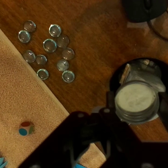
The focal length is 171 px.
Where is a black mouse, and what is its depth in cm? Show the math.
Position in the image: (145, 10)
Edge pixels: (124, 11), (165, 11)
Span in pixels = 165 - 124 = 41 px
Real span ≈ 5.5 cm
Distance from the camera = focal length * real span / span in pixels = 171 * 5.5 / 41 = 22.9 cm
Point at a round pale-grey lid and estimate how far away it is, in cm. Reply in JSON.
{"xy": [135, 97], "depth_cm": 16.5}
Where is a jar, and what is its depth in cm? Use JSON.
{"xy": [148, 77], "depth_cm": 20.7}
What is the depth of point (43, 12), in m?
0.26
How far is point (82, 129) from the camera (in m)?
0.11
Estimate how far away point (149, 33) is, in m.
0.26
